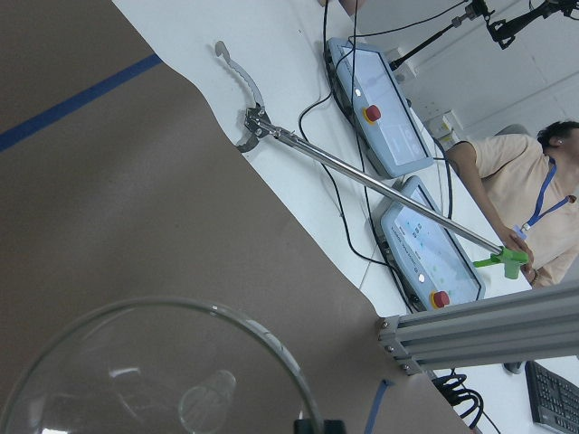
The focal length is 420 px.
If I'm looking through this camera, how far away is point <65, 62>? The depth is 323 mm.
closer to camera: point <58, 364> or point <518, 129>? It's point <58, 364>.
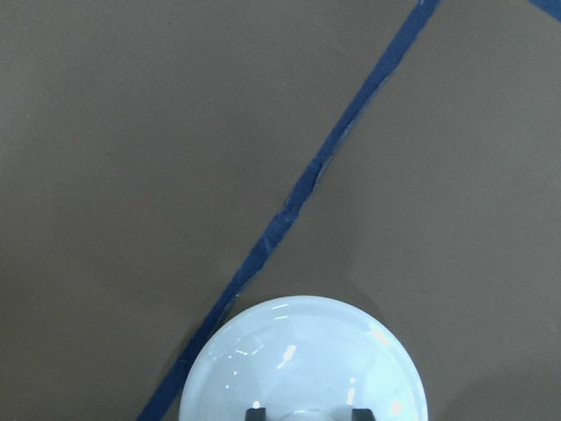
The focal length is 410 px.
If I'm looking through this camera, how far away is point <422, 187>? The depth is 196 mm.
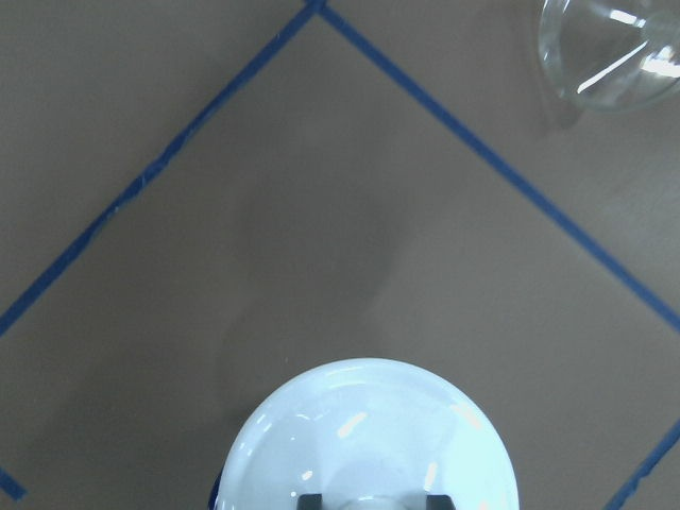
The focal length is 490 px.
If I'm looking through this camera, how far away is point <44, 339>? The depth is 336 mm.
